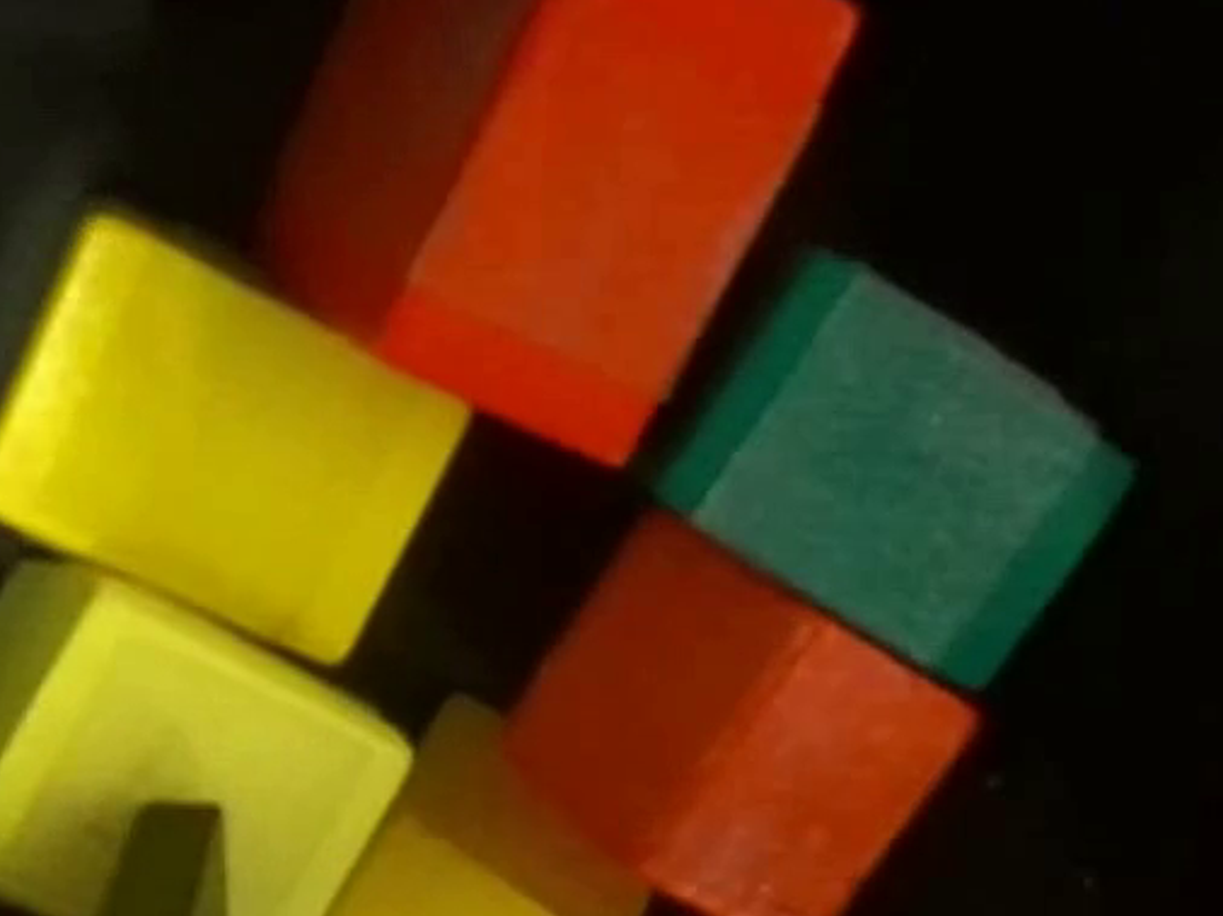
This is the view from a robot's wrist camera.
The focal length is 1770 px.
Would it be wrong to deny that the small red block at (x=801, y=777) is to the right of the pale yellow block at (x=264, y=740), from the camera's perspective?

Yes

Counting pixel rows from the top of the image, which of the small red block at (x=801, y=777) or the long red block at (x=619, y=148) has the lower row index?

The long red block

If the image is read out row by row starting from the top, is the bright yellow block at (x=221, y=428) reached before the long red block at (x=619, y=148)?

No

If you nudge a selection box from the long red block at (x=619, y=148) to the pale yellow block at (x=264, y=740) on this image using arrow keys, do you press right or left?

Left

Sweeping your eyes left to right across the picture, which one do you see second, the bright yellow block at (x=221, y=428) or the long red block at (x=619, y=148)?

The long red block

